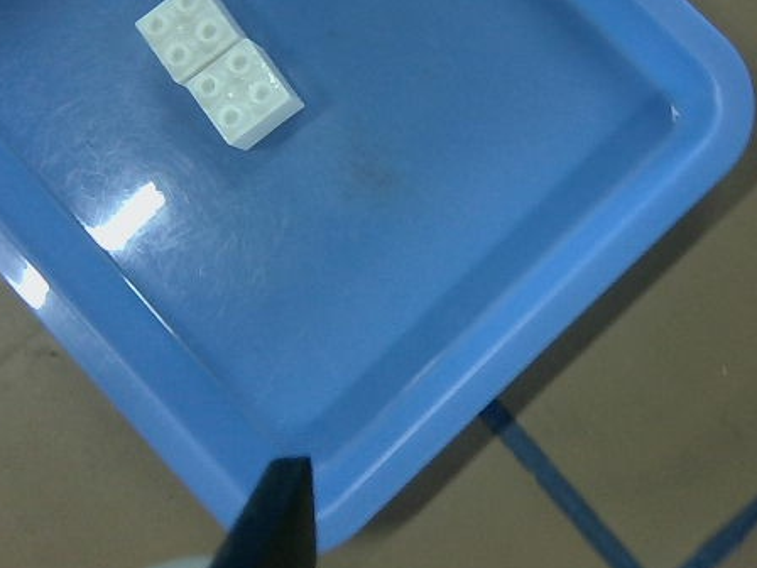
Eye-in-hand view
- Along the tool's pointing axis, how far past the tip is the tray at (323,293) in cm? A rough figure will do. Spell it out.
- seventeen centimetres
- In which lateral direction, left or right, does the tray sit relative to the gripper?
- left
